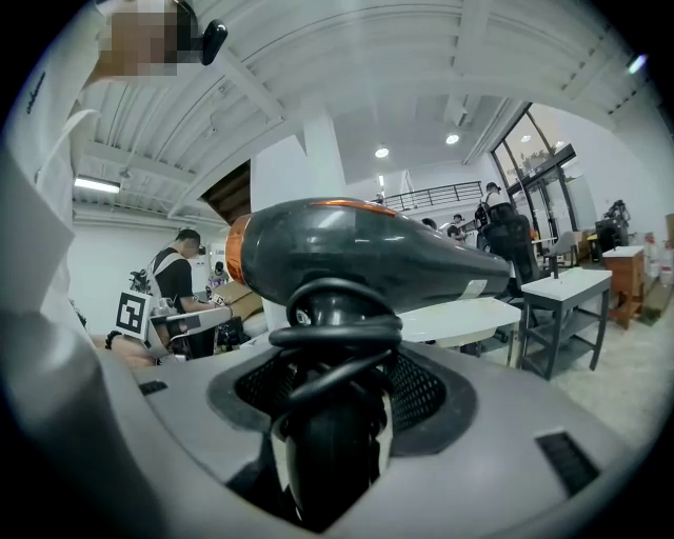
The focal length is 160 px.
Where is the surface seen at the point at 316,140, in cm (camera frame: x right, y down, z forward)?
(-18.2, -101.6, 109.8)

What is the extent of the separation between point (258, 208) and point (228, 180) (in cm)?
122.6

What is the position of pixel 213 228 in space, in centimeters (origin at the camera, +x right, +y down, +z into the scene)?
(-336.5, -96.7, 356.8)

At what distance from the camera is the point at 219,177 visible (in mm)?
1788

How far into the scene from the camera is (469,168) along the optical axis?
5.299 meters

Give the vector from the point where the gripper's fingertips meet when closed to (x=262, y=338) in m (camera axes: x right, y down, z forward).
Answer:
(-0.489, 0.427, 0.821)

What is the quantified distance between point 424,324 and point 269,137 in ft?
7.401

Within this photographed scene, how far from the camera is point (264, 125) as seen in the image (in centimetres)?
128.6

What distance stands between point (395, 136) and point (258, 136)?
5.626m

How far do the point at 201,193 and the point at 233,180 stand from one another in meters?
0.597

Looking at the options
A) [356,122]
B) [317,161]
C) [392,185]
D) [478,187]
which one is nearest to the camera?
[317,161]

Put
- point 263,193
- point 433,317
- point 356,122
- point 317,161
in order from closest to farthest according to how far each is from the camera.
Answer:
point 433,317, point 317,161, point 263,193, point 356,122

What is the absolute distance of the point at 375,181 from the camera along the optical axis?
7.352 m

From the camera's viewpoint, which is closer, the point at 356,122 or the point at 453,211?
the point at 356,122

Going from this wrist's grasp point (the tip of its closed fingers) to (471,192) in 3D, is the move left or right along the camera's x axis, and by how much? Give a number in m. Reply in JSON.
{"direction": "right", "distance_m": 5.535}

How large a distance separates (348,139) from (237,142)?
4944 millimetres

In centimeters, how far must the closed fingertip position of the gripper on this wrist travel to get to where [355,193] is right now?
857.5

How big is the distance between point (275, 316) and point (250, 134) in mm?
2048

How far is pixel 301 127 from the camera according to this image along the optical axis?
4.547 ft

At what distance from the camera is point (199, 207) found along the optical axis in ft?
8.073

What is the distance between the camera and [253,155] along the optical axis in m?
1.609

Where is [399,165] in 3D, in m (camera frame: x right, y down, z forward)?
(2.816, -4.602, 6.419)

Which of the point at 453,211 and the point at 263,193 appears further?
the point at 453,211

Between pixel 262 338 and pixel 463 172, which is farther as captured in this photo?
pixel 463 172

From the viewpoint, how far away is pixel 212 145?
143.9 cm

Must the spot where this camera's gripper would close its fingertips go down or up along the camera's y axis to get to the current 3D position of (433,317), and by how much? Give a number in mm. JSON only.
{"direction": "down", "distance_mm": 263}

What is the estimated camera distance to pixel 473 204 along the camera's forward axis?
16.702 ft
